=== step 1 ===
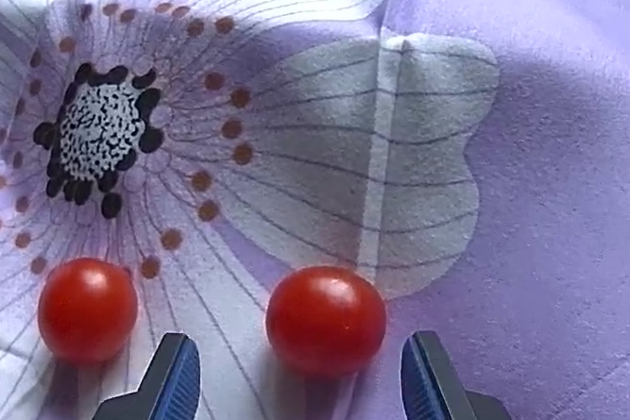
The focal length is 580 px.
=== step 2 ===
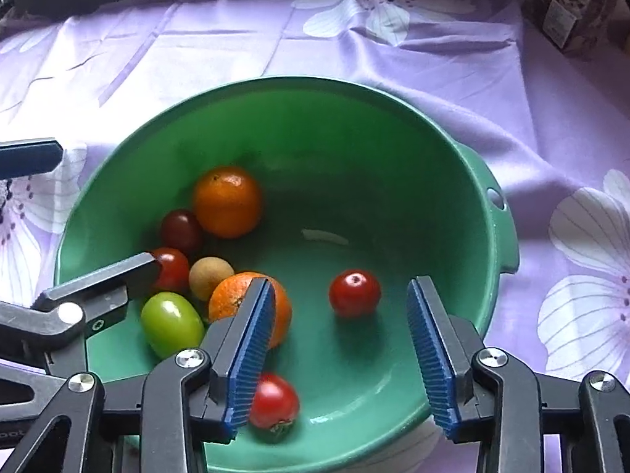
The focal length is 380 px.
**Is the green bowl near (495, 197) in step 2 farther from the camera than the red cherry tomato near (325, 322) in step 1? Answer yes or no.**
Yes

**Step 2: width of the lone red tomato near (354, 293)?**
1.1 in

